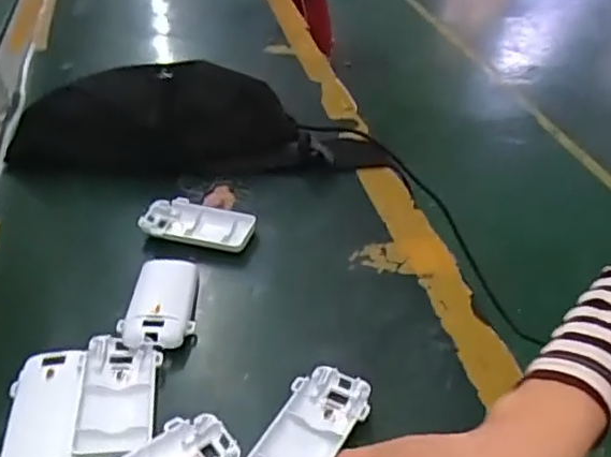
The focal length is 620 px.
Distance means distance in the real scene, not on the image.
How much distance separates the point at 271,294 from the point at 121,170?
10.09 inches

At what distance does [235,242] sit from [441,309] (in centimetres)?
19.3

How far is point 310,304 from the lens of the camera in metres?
0.490

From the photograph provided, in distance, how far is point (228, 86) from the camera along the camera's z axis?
0.677 metres

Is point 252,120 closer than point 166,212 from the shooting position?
No

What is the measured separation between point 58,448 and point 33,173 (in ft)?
1.138

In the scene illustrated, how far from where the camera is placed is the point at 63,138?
2.136 feet

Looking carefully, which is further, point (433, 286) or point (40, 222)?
point (40, 222)

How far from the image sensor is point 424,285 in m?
0.507

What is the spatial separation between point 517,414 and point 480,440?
0.073 feet

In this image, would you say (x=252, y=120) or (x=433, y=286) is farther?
(x=252, y=120)

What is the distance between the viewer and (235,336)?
46.6cm

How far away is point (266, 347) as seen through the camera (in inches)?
18.15

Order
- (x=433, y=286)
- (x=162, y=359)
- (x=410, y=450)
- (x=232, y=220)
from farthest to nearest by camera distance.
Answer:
(x=232, y=220), (x=433, y=286), (x=162, y=359), (x=410, y=450)

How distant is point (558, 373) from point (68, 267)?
50.6cm

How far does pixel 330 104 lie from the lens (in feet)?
2.706

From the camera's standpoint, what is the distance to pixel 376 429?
388 millimetres

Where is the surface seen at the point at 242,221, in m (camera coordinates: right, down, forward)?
(-0.055, -0.006, 0.568)

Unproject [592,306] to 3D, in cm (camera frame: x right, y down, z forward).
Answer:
(16.8, 4.6, 34.6)

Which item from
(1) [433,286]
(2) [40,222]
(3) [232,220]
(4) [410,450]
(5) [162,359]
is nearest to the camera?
(4) [410,450]

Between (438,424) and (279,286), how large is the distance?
0.173m

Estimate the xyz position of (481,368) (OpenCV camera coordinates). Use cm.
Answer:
(12.6, 10.0, 42.8)

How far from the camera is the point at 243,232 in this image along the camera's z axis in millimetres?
563
